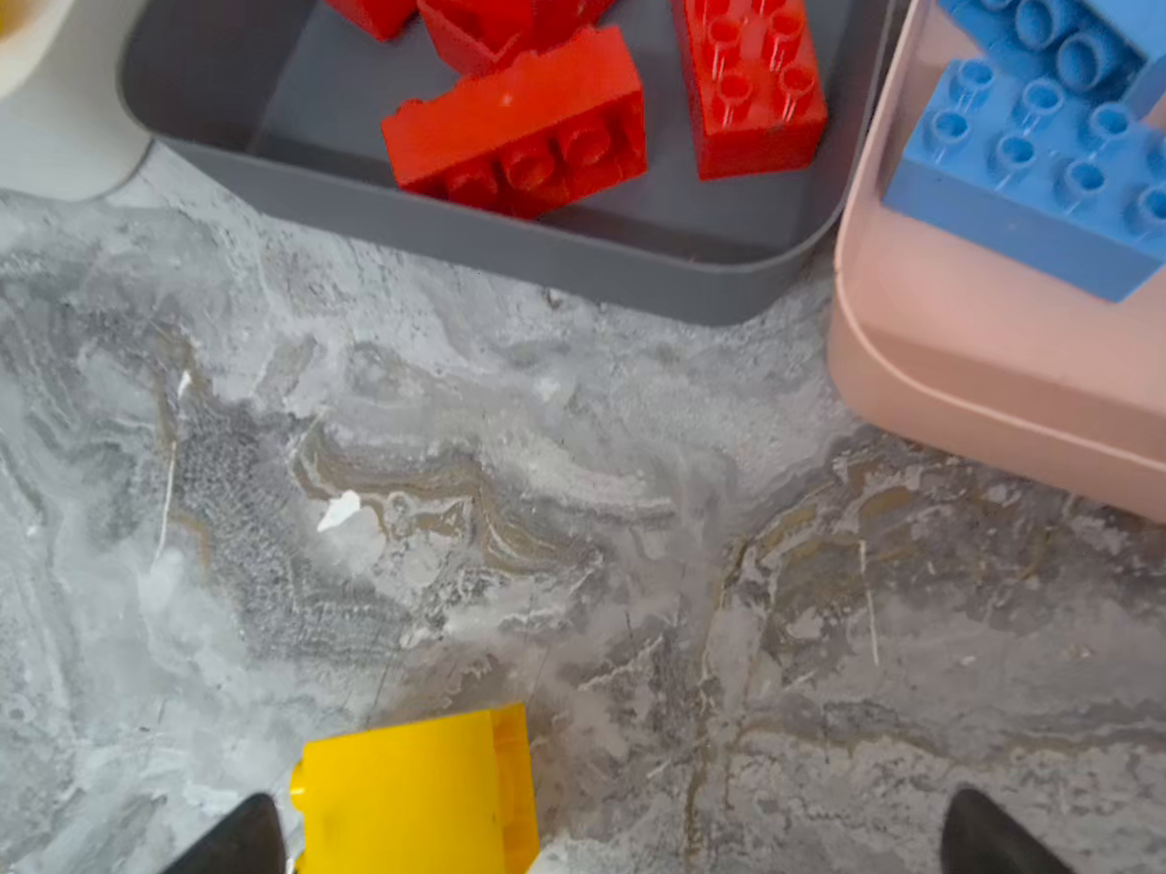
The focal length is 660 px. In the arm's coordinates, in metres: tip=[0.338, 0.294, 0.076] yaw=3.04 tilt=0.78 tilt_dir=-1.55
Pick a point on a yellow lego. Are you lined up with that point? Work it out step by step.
Yellow lego: pixel (415, 815)
Spot straight below the gripper: (634, 769)
Offset right in the image ≈ -0.040 m
Offset up in the image ≈ -0.004 m
Image right, in the arm's axes = (cos(yaw), sin(yaw)) = (cos(3.04), sin(3.04)) = (-0.995, 0.101)
Image up, in the arm's axes = (-sin(yaw), cos(yaw)) = (-0.101, -0.995)
Move = offset right × image right + offset up × image up = -0.040 × (-0.995, 0.101) + (-0.004) × (-0.101, -0.995) = (0.040, 0.000) m
Goal = tip + move = (0.338, 0.294) + (0.040, 0.000) = (0.378, 0.294) m
Distance to move = √(0.040² + 0.000²) = 0.040 m
Lined up (within 0.02 m)? 0.040 ≥ 0.02, so no
